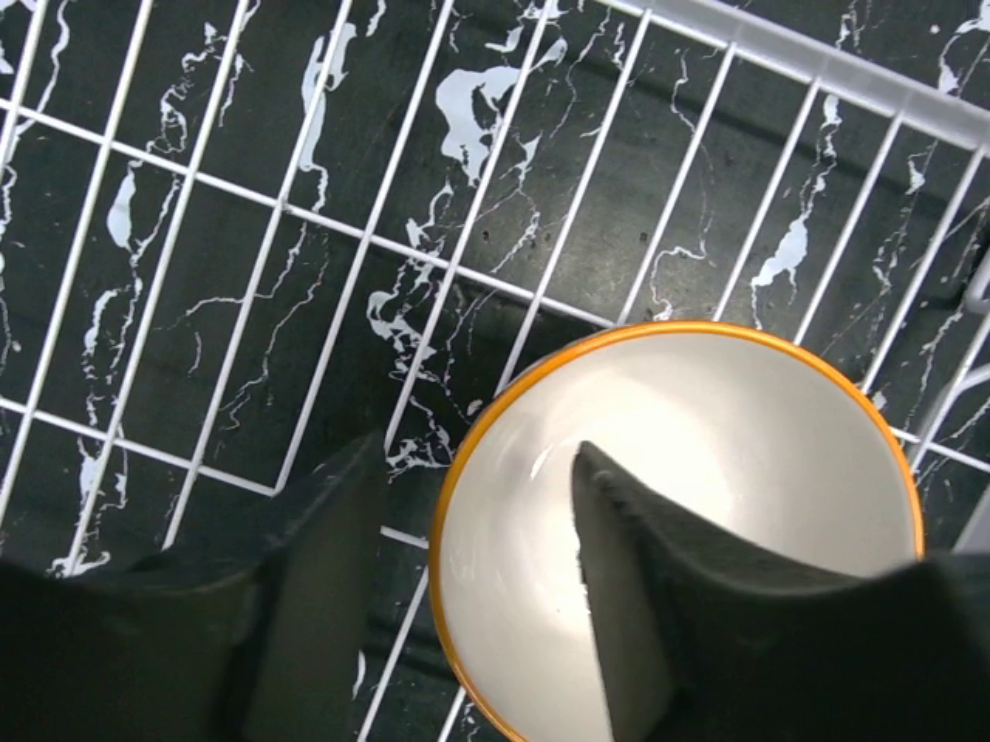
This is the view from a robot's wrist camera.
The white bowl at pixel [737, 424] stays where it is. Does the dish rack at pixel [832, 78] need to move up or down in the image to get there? down
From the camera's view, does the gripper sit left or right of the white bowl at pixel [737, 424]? left
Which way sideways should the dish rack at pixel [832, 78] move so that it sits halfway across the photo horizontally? left
